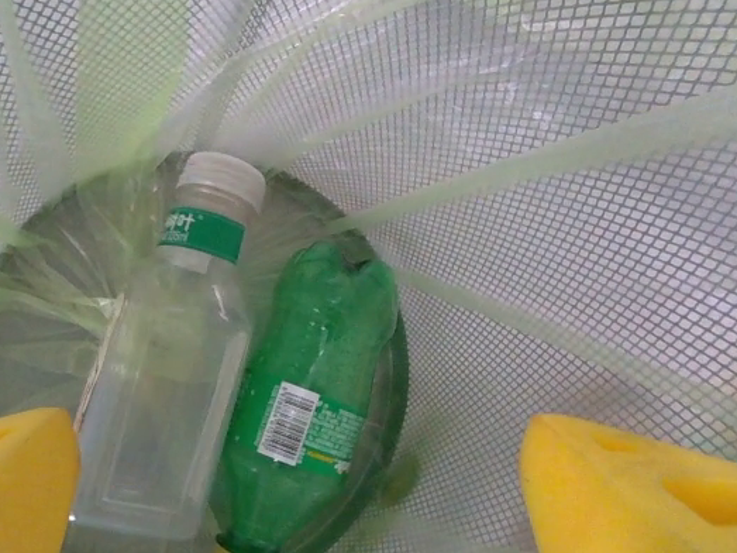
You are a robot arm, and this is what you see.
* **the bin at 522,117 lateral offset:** right: 58 millimetres
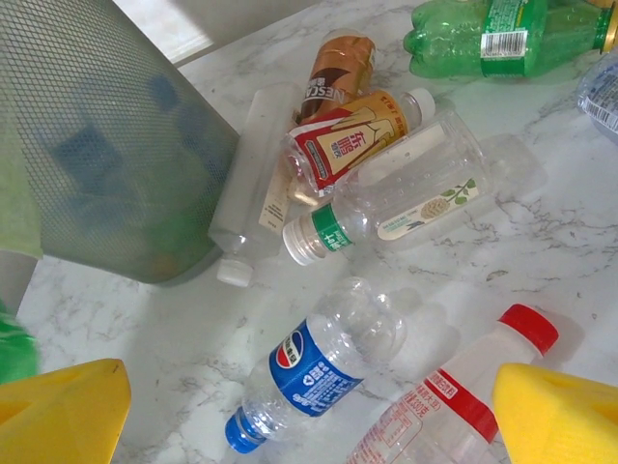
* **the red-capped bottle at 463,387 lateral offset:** right: 85 millimetres
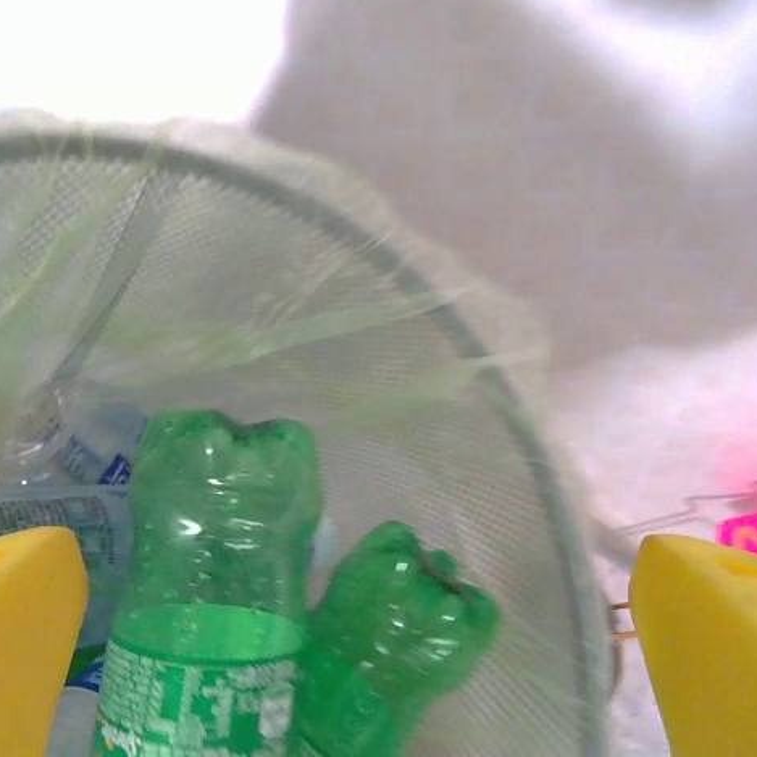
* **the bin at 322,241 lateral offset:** left: 14 millimetres
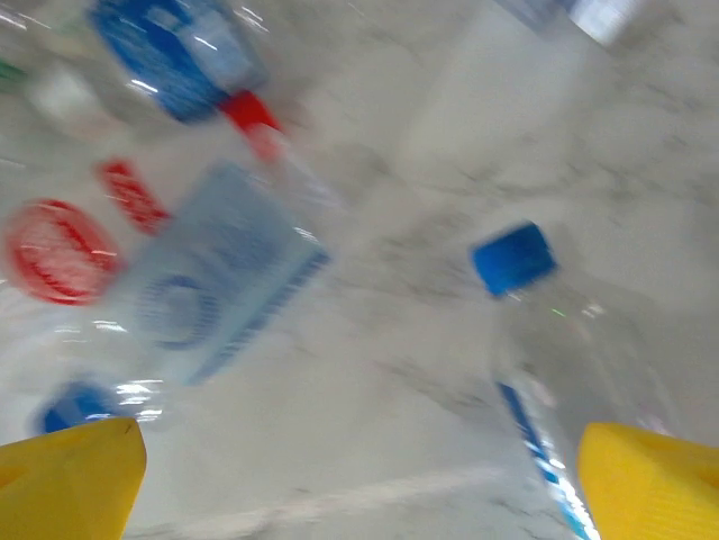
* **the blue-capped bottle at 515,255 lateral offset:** right: 60 millimetres
